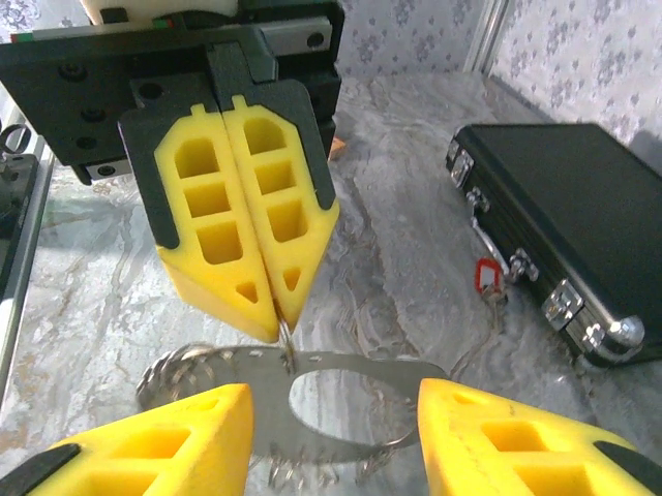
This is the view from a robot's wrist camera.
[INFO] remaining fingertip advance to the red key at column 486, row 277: 0.277 m
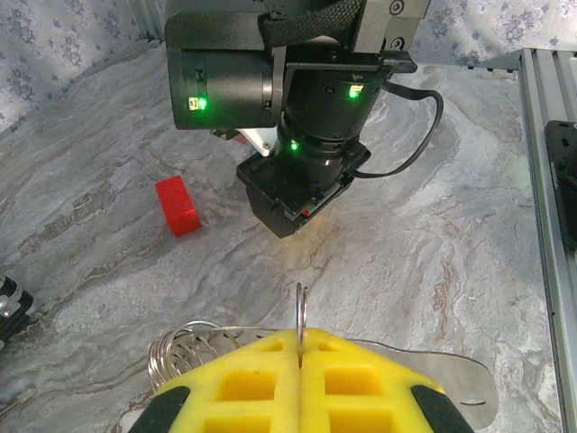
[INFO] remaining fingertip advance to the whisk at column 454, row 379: 0.116 m
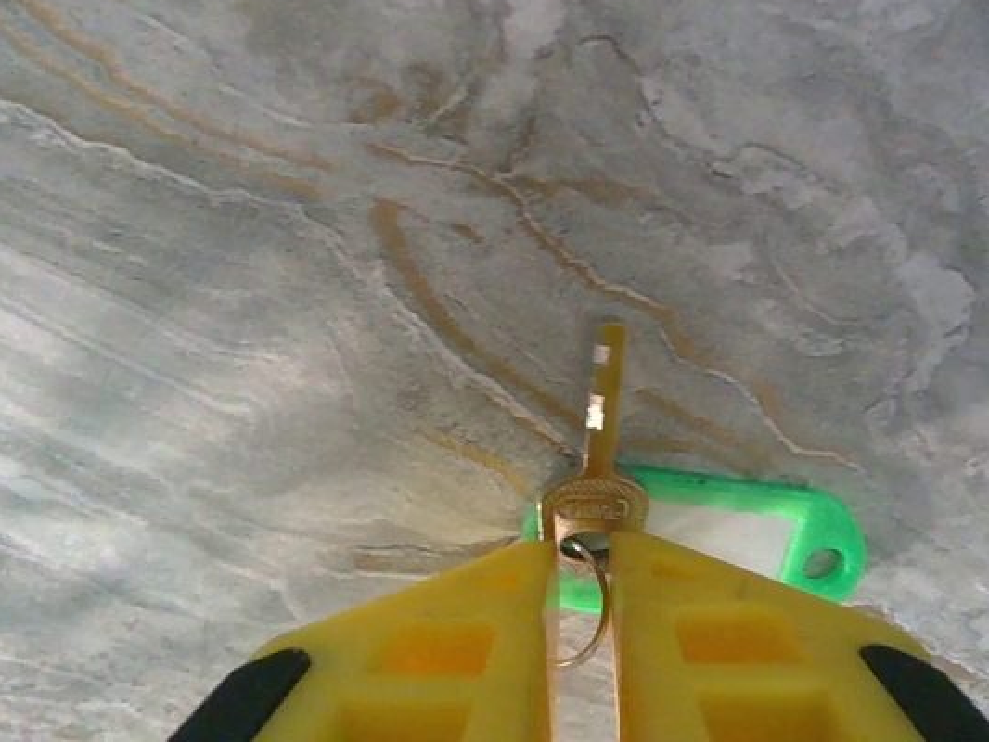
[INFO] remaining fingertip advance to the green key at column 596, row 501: 0.006 m
